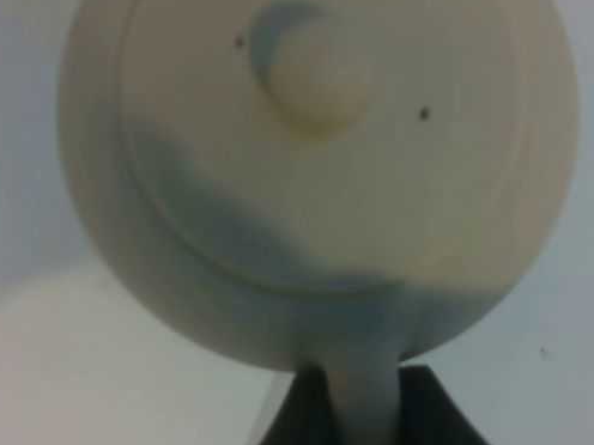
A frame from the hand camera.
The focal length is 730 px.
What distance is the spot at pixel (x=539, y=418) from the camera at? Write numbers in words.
Fourteen inches
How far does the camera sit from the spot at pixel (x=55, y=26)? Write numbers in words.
Eight inches
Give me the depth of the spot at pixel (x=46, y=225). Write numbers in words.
Nine inches
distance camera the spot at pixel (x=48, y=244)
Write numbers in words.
Nine inches
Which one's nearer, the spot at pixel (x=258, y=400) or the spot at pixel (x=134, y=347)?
The spot at pixel (x=134, y=347)
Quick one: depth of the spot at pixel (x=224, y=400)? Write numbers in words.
Fourteen inches
